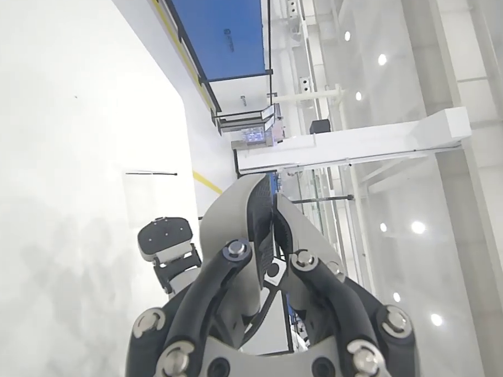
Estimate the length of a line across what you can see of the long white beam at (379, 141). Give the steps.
Physical size ≈ 289.9 cm
Edge pixels: (238, 167), (469, 126)
Size in the image = √((469 - 238)² + (167 - 126)²) = 235 px
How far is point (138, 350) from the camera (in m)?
0.07
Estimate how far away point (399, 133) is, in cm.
306.8
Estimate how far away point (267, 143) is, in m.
3.87
